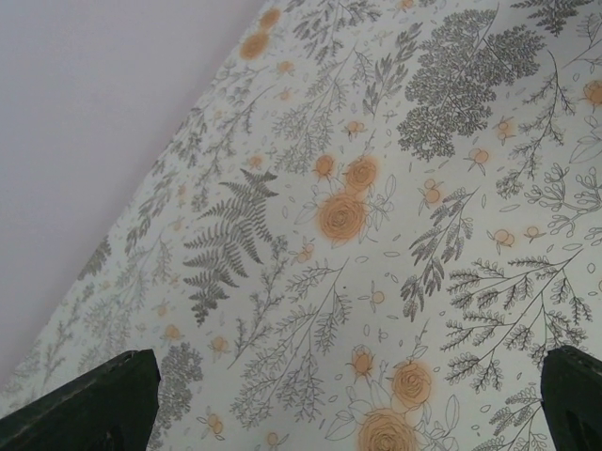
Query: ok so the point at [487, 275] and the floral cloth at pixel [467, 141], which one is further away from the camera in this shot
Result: the floral cloth at pixel [467, 141]
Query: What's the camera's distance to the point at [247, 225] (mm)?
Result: roughly 392 mm
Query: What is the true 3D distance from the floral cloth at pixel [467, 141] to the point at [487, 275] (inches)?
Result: roughly 4.3 in
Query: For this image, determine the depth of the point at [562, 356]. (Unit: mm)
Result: roughly 80 mm
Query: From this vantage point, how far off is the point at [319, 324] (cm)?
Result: roughly 31.9 cm
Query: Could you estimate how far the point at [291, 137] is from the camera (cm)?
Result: roughly 40.6 cm
